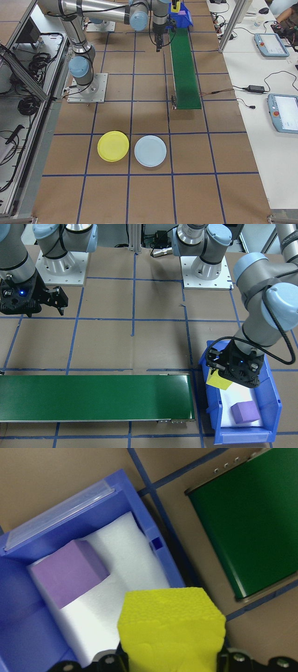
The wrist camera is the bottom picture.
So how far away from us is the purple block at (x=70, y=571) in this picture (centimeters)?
24.8 centimeters
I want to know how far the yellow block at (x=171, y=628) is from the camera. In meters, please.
0.117 meters
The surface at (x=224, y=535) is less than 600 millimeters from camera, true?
Yes
